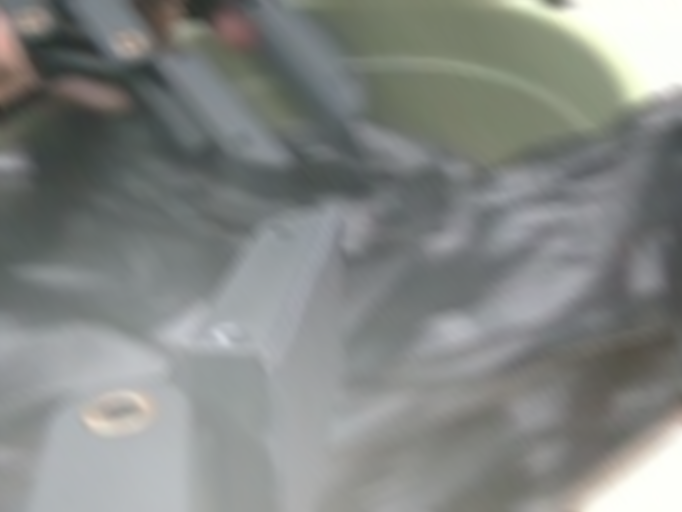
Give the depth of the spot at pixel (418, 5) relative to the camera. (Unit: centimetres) 29.9
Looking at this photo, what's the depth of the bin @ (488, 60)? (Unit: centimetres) 29.4
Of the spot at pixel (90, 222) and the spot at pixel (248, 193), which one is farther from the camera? spot at pixel (90, 222)
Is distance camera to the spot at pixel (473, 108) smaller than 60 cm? Yes.
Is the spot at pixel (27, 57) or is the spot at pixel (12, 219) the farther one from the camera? spot at pixel (12, 219)
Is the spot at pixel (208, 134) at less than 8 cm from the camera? No.
